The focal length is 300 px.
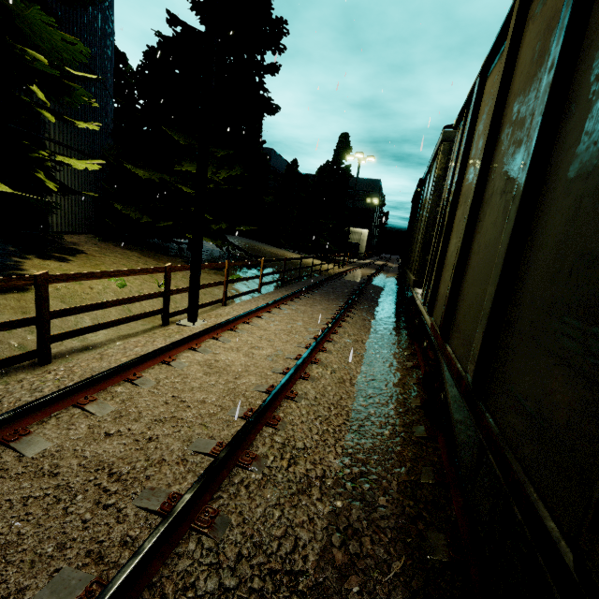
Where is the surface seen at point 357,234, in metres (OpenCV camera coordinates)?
(10.12, -11.44, 52.66)

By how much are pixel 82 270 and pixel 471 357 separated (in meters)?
9.01

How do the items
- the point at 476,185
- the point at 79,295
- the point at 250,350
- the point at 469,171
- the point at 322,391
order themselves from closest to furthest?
the point at 476,185 < the point at 469,171 < the point at 322,391 < the point at 250,350 < the point at 79,295

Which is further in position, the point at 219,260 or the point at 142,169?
the point at 219,260

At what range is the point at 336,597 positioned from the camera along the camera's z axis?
1.99 meters

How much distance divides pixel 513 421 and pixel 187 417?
3.28 meters

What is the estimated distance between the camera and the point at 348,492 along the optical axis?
9.43 feet

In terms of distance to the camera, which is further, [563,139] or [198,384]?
[198,384]

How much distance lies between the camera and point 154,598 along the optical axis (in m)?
1.80

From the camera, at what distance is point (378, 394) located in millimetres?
4824

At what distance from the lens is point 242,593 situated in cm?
192

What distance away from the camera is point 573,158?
1.26m

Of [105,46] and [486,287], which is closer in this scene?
[486,287]

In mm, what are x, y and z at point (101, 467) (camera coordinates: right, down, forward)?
(-1778, 1509, 2689)

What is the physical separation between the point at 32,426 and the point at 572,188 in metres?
4.59

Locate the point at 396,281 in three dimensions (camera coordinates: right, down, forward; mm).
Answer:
(7378, -1390, 22812)

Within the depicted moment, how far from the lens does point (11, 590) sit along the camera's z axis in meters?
1.76

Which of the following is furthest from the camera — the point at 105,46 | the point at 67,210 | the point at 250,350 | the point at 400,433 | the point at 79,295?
the point at 105,46

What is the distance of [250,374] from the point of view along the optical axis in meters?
4.80

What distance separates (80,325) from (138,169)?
8108 millimetres

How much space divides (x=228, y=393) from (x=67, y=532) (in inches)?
85.8

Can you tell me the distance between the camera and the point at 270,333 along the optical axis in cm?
693

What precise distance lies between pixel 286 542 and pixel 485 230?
2.84 meters
